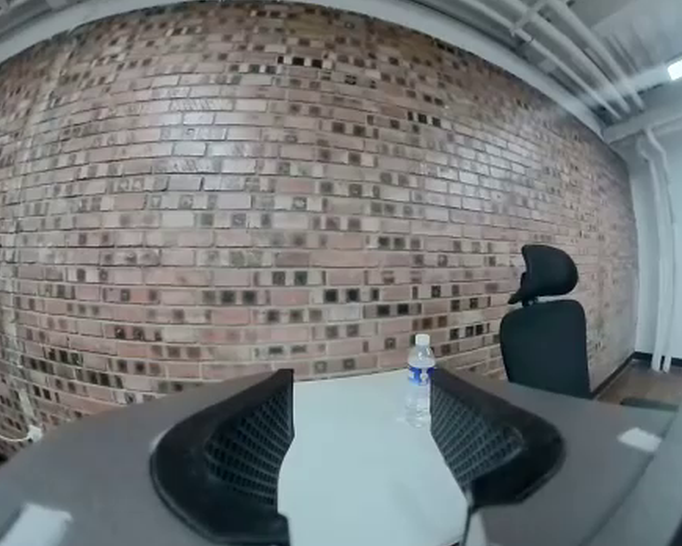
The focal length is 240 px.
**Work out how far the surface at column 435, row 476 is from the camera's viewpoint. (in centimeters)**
about 33 cm

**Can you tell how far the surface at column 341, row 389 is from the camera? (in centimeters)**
about 68 cm

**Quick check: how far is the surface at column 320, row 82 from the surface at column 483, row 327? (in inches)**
about 47 in

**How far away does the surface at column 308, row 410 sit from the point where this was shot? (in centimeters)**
about 57 cm

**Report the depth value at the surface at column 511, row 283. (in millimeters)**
about 929 mm

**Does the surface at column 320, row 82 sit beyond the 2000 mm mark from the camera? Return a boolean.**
false

